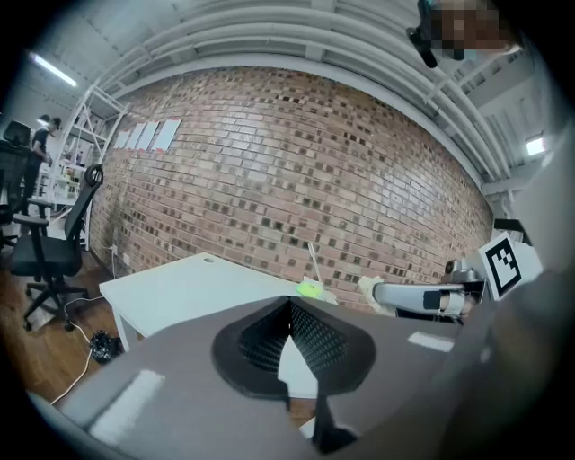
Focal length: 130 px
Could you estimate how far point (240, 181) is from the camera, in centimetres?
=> 76.4 cm
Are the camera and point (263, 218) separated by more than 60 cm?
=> yes
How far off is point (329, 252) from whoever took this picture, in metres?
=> 0.775 m
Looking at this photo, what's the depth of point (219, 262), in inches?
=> 27.3 in
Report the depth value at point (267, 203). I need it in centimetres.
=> 76.7 cm
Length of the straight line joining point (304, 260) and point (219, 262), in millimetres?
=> 479 mm
